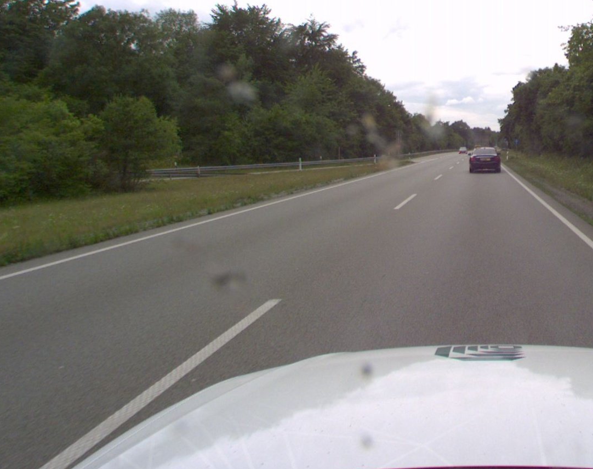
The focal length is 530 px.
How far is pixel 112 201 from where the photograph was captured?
25.4 metres

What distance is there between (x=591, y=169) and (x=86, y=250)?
24417 mm

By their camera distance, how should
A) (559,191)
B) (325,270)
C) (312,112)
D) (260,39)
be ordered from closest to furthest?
(325,270), (559,191), (312,112), (260,39)

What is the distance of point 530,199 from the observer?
14.1 metres

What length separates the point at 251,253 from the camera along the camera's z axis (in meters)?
8.69

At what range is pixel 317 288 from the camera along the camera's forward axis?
20.4 ft

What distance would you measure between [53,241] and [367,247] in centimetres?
573

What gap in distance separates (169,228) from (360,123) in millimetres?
61242

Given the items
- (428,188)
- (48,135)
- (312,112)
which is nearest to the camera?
(428,188)

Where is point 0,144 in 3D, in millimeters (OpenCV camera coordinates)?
(-11281, -3870, 26148)

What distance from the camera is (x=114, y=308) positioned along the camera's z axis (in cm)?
628

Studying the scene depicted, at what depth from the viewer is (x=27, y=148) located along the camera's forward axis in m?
24.7

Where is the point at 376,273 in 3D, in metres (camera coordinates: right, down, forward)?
(0.99, 0.49, 6.66)

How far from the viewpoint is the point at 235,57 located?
230ft

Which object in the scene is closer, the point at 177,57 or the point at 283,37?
the point at 177,57

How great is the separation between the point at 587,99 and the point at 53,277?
25713 mm

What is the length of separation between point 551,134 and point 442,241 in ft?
120

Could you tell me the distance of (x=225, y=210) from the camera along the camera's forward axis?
49.2ft

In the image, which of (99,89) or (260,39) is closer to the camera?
(99,89)

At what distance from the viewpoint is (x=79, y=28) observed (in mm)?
56436

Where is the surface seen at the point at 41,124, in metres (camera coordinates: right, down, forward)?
(-10.11, -4.80, 26.55)

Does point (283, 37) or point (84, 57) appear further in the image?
point (283, 37)

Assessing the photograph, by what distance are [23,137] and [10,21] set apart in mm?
42321
